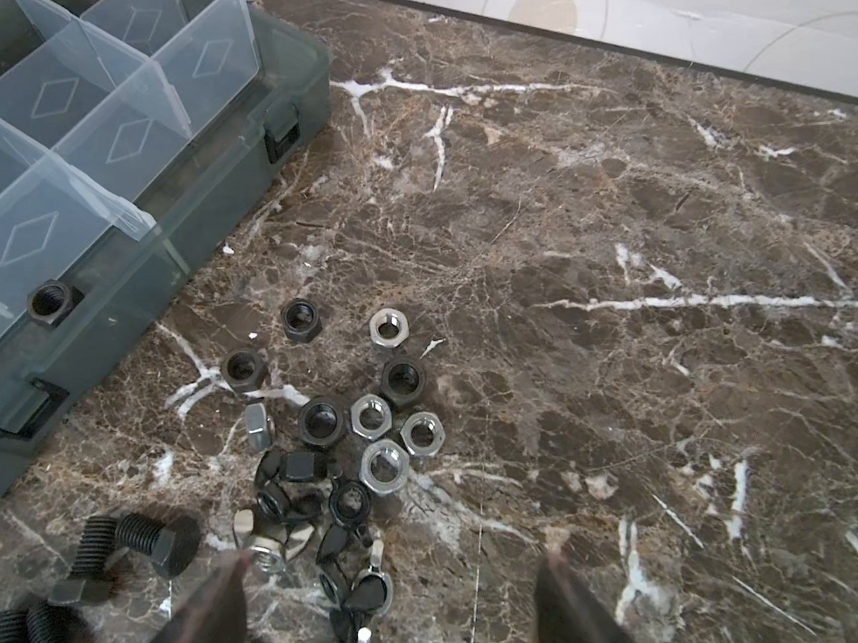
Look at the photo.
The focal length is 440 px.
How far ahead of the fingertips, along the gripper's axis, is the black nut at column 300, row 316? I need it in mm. Still 170 mm.
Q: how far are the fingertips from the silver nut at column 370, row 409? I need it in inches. Estimated at 5.7 in.
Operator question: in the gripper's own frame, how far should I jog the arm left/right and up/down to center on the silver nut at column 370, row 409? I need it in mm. In the gripper's frame, pointing the fingers straight at the silver nut at column 370, row 409 calls for a shift of 11 mm to the left and 52 mm down.
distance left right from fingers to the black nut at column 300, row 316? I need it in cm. Roughly 5.3 cm to the left for the black nut at column 300, row 316.
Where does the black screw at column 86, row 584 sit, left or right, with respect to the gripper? The answer is left.
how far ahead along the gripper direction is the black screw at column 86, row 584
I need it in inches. 2.3 in in the pointing direction.
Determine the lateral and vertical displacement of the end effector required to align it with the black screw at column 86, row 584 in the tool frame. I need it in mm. The in-plane displacement from the gripper axis to the black screw at column 86, row 584 amounts to 129 mm to the left and 84 mm down.
